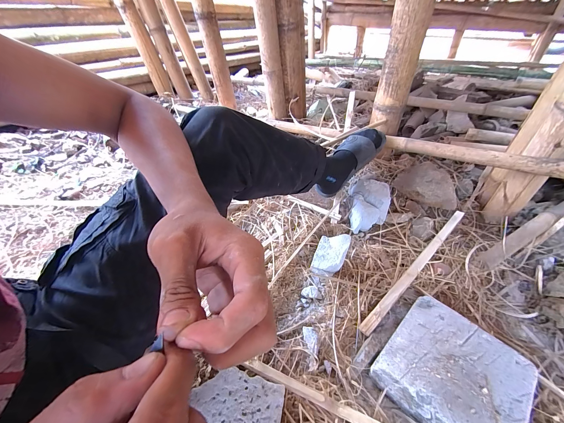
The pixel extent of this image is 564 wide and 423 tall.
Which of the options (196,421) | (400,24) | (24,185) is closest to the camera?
(196,421)

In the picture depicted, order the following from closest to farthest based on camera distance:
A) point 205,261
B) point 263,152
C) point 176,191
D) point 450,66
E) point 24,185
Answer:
1. point 205,261
2. point 176,191
3. point 263,152
4. point 24,185
5. point 450,66

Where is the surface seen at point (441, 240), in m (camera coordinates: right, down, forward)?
(0.455, 0.081, 0.687)

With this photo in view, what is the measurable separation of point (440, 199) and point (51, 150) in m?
1.67

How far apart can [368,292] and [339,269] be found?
8.9 cm

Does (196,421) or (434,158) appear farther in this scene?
(434,158)

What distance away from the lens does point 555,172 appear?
0.61 m

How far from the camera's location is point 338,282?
613 mm

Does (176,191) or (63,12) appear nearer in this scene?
(176,191)

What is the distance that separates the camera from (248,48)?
2.25 m

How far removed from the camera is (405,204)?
82.4 centimetres

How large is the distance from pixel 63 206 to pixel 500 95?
104.87 inches

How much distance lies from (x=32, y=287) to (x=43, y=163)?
1027mm

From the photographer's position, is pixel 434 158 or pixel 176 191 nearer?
pixel 176 191

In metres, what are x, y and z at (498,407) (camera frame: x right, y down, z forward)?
(0.338, 0.306, 0.377)

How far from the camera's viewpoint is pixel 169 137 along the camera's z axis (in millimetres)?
286

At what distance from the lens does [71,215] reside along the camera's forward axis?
30.71 inches

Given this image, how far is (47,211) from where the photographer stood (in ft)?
2.59

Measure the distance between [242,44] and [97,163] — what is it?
5.914 ft

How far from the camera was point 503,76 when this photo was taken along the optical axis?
188.9 centimetres

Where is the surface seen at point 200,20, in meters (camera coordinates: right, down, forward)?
(-0.387, -0.906, 1.142)

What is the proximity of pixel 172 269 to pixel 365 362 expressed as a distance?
1.537 feet

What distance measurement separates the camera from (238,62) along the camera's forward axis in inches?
87.23
